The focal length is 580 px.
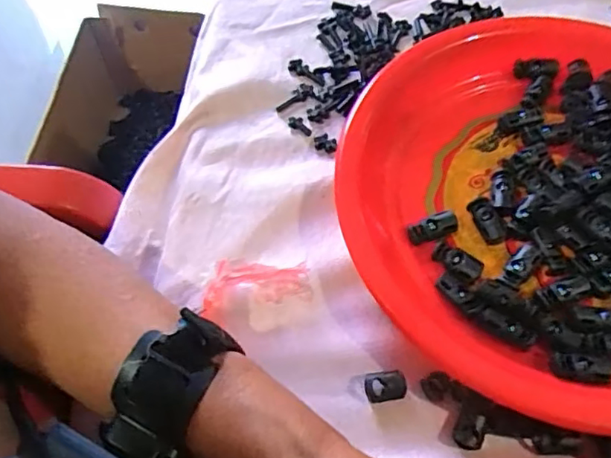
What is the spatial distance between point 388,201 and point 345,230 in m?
0.036

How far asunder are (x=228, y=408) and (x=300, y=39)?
0.271m

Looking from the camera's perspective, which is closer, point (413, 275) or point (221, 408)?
point (221, 408)

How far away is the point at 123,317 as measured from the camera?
10.03 inches

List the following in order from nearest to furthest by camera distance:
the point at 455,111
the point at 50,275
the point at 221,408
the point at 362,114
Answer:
1. the point at 221,408
2. the point at 50,275
3. the point at 362,114
4. the point at 455,111

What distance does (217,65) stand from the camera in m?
0.392

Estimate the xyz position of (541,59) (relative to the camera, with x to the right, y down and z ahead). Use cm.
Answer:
(15.4, -11.1, 37.6)

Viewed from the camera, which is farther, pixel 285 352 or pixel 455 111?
pixel 455 111

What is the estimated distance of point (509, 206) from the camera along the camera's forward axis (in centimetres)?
32.4

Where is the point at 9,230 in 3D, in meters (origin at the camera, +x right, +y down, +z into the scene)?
(-0.142, 0.001, 0.276)

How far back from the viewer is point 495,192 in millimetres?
329

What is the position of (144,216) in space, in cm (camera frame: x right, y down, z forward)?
(-10.2, -0.8, 36.4)

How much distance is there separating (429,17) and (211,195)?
0.204 meters

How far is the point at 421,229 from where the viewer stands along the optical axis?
323 millimetres

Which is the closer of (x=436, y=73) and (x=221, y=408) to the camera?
(x=221, y=408)

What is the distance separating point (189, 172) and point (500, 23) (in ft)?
0.739

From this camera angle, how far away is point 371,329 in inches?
12.08

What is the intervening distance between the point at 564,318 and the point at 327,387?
12.6 centimetres

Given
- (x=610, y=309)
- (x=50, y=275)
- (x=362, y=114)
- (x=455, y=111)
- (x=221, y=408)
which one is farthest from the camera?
(x=455, y=111)

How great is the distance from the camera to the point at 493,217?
0.318 meters

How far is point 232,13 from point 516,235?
0.254 meters

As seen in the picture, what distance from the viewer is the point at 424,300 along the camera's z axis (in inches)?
11.85

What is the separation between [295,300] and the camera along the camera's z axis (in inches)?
12.29
